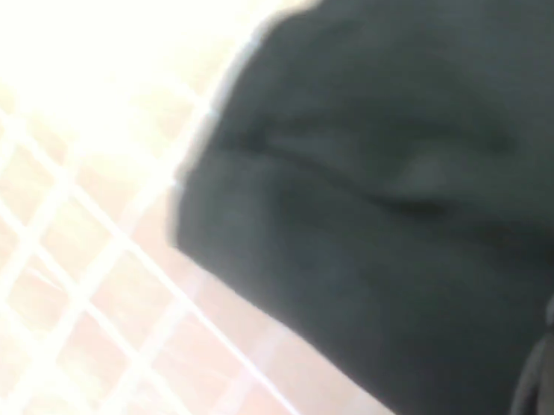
Input: Work out how far the spot at 1,99 is from the camera's viewpoint.
A) 0.743 meters
B) 0.416 meters
C) 0.233 meters
Output: B
Input: What depth would a depth sensor at the camera report for the spot at 315,116?
A) 0.500 meters
B) 1.339 meters
C) 0.818 meters
D) 0.306 meters
Output: D
Input: Please give distance of the spot at 315,116 from the spot at 150,375.
A) 0.147 meters
B) 0.090 meters
C) 0.241 meters
Output: A
Input: Which has the larger distance to the camera, the spot at 333,315 or the spot at 207,40?
A) the spot at 207,40
B) the spot at 333,315
Output: A
Input: Depth reading at the spot at 215,115?
A) 0.223 meters
B) 0.099 meters
C) 0.148 meters
D) 0.336 meters
Output: D
Input: The spot at 159,130 — depth?
A) 0.352 meters
B) 0.230 meters
Output: A
Input: Tell me how far into the scene the spot at 150,375 sits, measured from the camera.
A) 1.176 meters
B) 0.629 meters
C) 0.336 meters
D) 2.198 meters
Output: C
